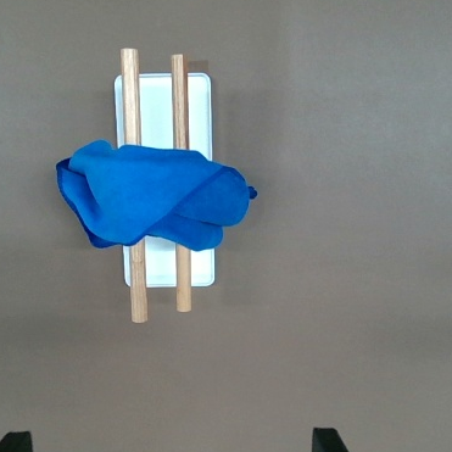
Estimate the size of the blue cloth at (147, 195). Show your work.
Actual span ≈ 19.2 cm
Endpoints: (61, 192), (250, 199)
Span in the image = √((250 − 61)² + (199 − 192)²) = 189 px
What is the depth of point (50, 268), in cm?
56.5
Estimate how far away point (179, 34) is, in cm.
51.6
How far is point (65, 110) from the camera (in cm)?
53.1
